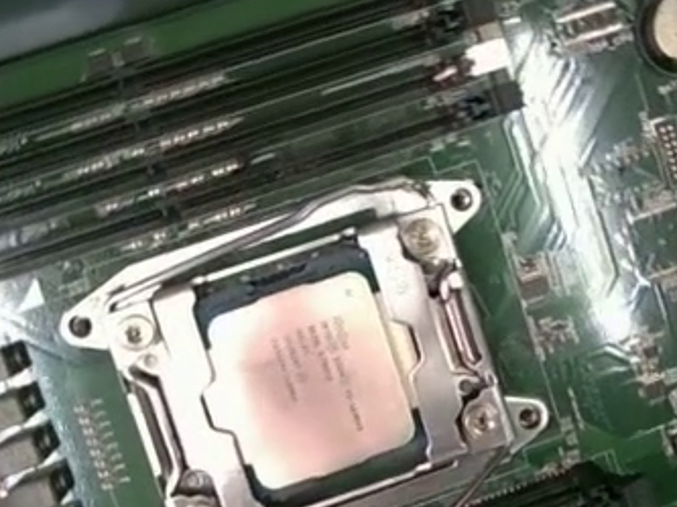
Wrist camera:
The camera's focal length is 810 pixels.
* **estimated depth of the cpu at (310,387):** 7.4 inches
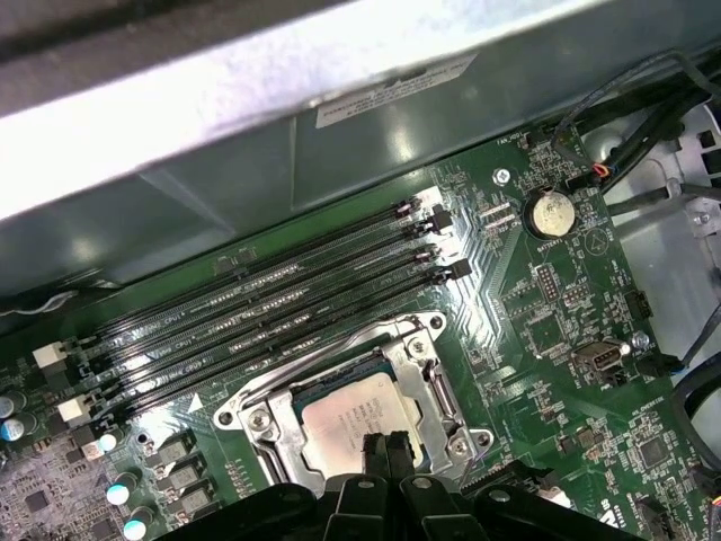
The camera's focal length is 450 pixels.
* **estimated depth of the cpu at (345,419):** 7.1 inches
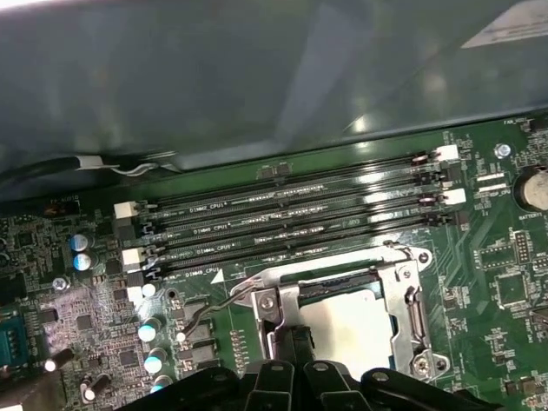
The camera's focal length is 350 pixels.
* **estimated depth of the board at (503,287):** 7.1 inches
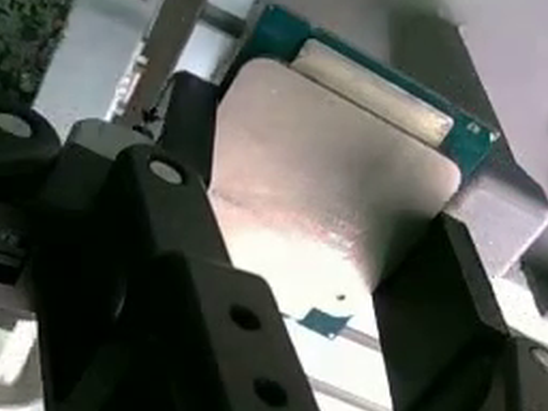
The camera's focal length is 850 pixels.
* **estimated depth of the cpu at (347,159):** 5.8 inches
